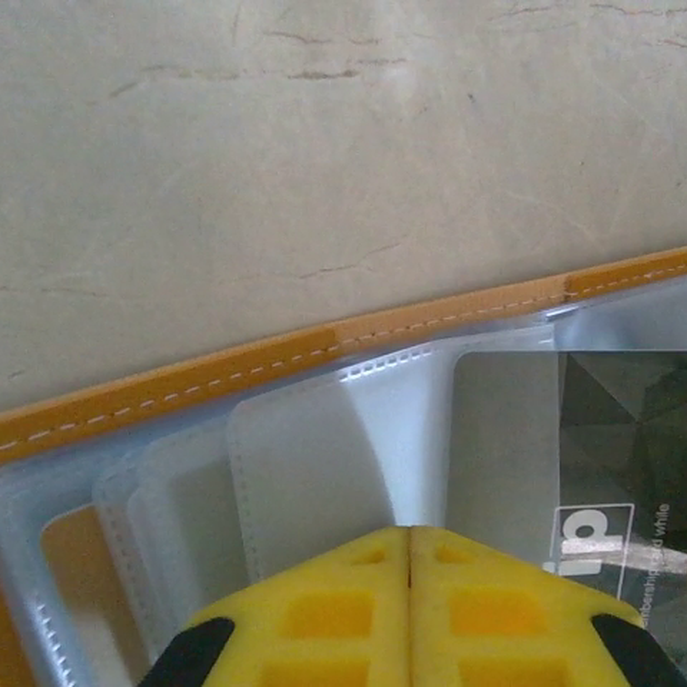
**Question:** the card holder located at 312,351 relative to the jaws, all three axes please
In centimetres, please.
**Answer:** left: 1.5, up: 3.4, forward: 0.8

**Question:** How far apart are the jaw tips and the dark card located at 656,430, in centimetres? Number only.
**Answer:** 4.6

